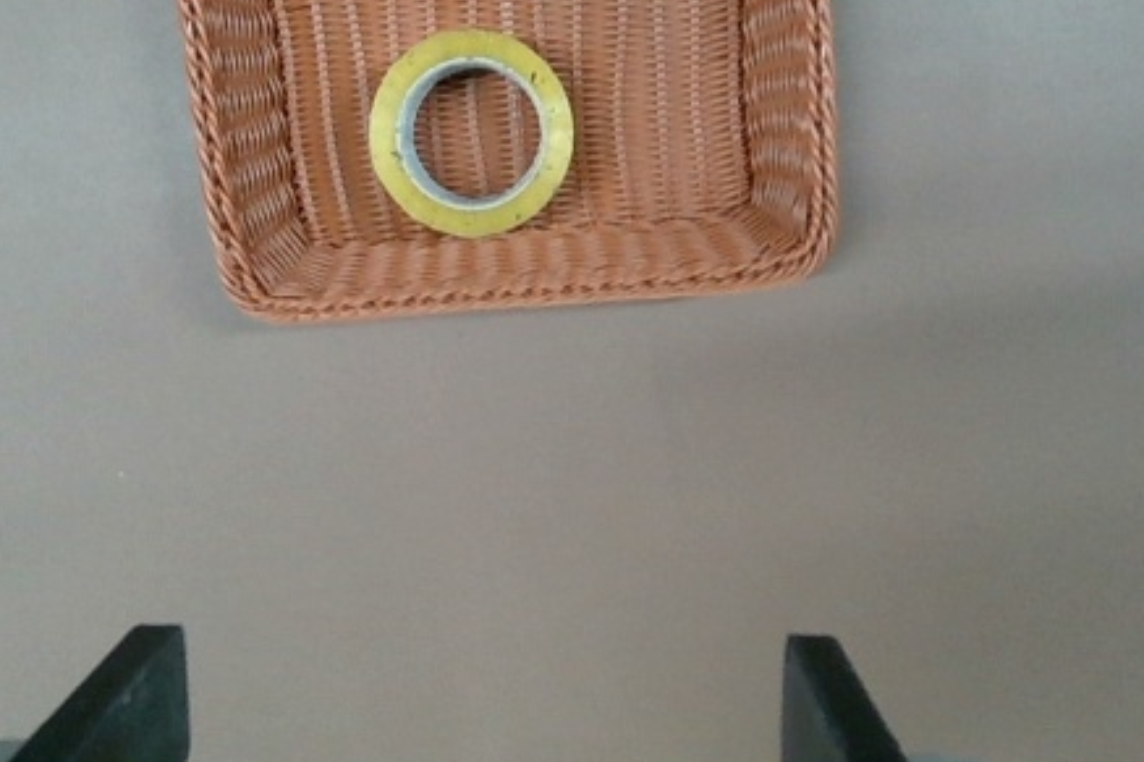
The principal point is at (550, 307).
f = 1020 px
Measured from the camera, what are the coordinates of the tape along x right, y down, z forward? Please use centimeters. [-5.3, -13.7, 54.9]
